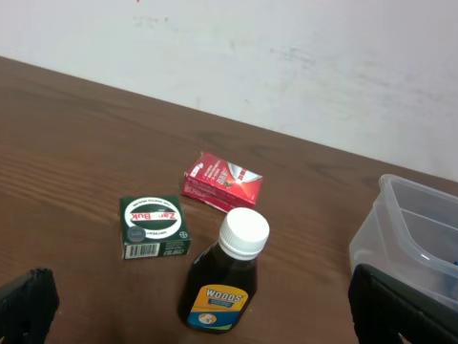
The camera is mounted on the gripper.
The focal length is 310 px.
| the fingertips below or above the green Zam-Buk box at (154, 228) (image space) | Below. |
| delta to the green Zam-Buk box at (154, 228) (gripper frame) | 1.5 in to the left, then 4.1 in down, then 6.7 in forward. |
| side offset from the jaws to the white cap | 1.3 in to the right. |
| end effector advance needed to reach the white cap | 3.5 in. |
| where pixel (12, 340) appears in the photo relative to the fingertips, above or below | Below. |
